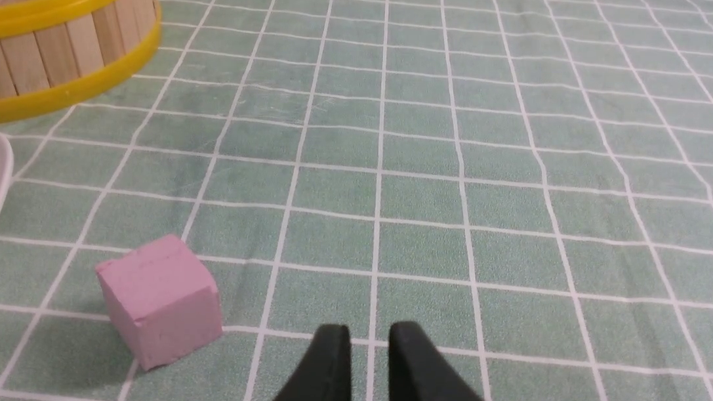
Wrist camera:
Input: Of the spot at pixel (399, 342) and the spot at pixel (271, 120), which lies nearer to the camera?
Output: The spot at pixel (399, 342).
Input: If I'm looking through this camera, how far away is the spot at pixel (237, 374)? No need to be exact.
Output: 248 millimeters.
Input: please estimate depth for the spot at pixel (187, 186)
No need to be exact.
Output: 337 millimeters.
